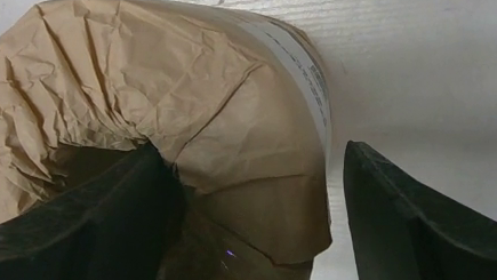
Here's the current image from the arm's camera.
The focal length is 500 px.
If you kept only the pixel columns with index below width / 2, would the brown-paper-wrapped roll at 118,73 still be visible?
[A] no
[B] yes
[B] yes
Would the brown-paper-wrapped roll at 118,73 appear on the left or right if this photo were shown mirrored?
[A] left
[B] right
[B] right
